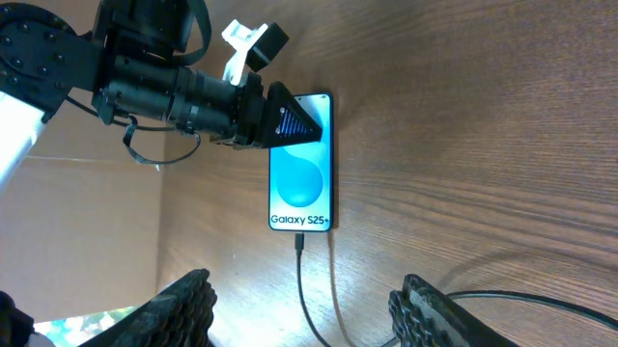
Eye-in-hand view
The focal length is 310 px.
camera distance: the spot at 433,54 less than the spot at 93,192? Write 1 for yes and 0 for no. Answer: 1
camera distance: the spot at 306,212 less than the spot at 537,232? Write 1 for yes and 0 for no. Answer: 0
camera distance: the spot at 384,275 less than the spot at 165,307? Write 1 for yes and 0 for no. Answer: 0
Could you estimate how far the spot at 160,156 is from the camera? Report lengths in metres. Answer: 0.90
